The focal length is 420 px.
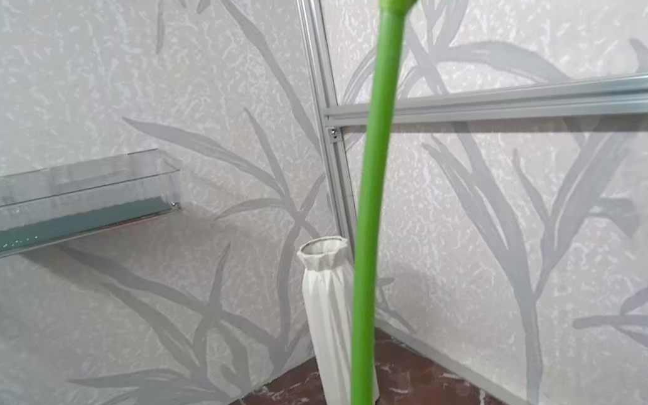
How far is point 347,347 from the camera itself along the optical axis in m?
0.575

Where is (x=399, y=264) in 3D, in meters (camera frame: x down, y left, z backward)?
(0.110, -0.140, -0.769)

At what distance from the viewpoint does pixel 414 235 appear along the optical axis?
712 mm

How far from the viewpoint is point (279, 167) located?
0.791 metres

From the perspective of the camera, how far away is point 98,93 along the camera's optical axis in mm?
644

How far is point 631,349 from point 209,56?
0.698 m

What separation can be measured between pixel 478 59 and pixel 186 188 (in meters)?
0.481

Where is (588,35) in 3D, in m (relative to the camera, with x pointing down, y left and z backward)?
(-0.152, -0.260, -0.403)

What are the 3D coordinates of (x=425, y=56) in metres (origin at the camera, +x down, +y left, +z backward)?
(-0.188, -0.143, -0.590)

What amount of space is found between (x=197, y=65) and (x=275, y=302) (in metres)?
0.415

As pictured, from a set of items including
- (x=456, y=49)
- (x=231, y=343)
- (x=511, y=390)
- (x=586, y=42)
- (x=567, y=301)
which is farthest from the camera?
(x=231, y=343)

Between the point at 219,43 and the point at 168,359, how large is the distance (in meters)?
0.500

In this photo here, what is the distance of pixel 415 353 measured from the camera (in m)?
0.709

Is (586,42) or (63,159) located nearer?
(586,42)

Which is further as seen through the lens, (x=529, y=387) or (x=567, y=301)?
(x=529, y=387)

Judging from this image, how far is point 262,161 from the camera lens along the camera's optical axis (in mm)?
774

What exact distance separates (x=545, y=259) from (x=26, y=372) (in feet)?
2.399

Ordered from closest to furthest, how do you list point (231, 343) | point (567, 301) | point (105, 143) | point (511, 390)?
point (567, 301)
point (511, 390)
point (105, 143)
point (231, 343)

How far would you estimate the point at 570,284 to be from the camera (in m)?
0.482

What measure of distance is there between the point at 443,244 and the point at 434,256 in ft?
0.122

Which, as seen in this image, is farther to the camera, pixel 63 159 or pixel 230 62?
pixel 230 62

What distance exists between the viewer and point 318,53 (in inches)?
30.57

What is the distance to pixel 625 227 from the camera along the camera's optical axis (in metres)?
0.413
